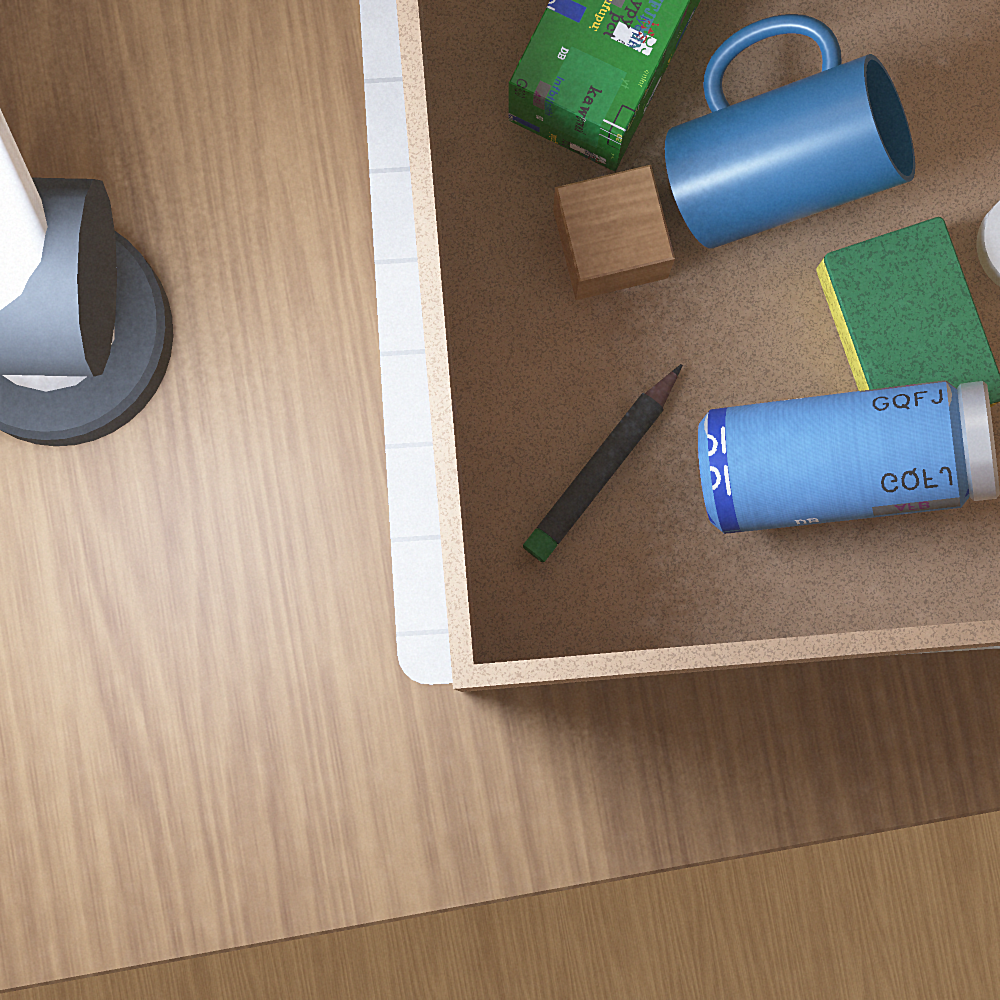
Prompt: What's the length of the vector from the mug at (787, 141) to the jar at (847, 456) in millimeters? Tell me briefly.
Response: Approximately 164 mm.

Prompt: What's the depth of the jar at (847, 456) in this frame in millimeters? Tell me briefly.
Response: Estimated at 1044 mm.

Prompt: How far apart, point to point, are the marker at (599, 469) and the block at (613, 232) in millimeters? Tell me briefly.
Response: They're about 127 mm apart.

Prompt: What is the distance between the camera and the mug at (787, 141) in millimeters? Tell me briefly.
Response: It's roughly 1058 mm from the lens.

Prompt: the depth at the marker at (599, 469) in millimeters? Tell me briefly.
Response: The marker at (599, 469) sits about 1119 mm away.

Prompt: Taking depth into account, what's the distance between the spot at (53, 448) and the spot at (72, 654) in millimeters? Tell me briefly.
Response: approx 113 mm

